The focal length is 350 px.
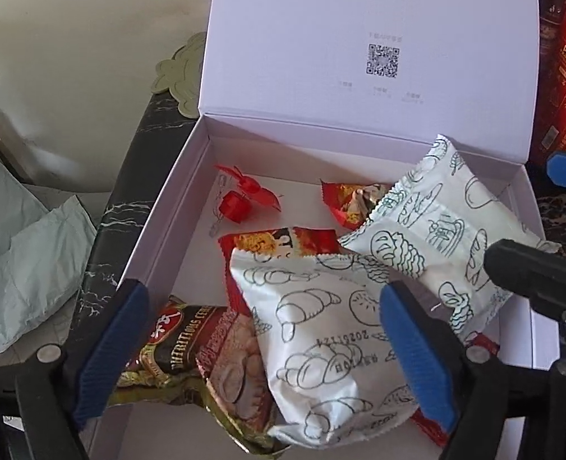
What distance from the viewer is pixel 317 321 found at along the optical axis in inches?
5.22

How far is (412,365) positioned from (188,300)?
0.15 metres

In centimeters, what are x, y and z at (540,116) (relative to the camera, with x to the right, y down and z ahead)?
(23.2, -9.1, 23.1)

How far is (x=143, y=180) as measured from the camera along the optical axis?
0.844ft

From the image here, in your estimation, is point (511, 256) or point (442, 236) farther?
point (442, 236)

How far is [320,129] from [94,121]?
18.62 inches

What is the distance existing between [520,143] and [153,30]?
42.5cm

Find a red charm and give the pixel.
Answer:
(243, 198)

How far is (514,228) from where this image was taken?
140 mm

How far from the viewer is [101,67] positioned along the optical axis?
412 mm

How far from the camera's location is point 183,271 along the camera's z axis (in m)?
0.21

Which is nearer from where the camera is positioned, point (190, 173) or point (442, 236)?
point (442, 236)

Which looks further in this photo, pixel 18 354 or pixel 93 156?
pixel 93 156

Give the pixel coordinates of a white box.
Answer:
[164,209]

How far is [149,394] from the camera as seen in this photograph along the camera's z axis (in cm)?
13.9

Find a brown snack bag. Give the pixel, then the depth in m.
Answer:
(198, 360), 0.135 m

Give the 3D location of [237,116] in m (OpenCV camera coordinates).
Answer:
(-0.029, -0.072, 0.209)

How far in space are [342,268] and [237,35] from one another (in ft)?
0.50

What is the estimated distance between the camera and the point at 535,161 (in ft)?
0.84

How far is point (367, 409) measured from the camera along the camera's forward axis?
118mm
